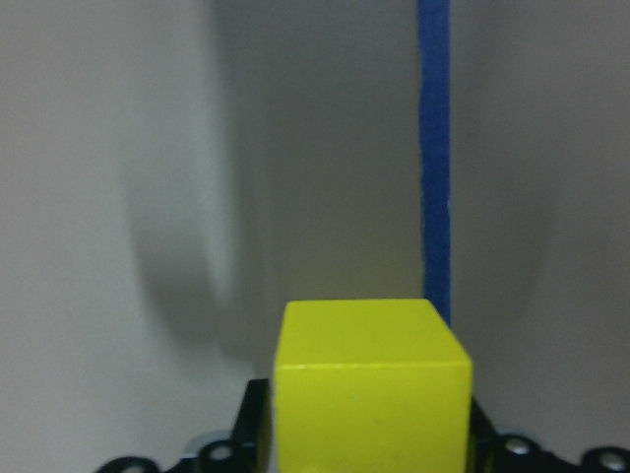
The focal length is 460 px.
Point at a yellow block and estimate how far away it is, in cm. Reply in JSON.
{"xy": [375, 373], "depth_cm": 11.8}
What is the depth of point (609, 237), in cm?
15.8
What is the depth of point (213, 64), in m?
0.147
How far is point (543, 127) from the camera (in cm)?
15.1
